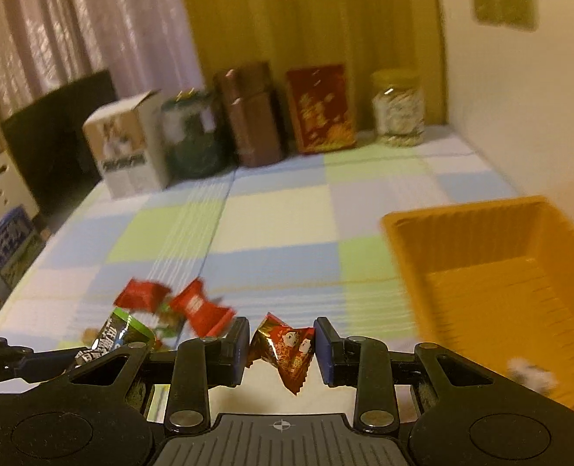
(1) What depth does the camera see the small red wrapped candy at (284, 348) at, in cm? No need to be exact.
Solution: Somewhere near 13 cm.
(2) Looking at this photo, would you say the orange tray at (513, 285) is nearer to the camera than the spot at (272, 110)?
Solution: Yes
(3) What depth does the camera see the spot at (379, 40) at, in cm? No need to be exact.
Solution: 55 cm from the camera.
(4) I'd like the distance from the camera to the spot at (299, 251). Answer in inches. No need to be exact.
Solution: It's about 15 in away.
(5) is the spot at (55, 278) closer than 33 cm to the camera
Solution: No
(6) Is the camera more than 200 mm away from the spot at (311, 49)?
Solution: Yes
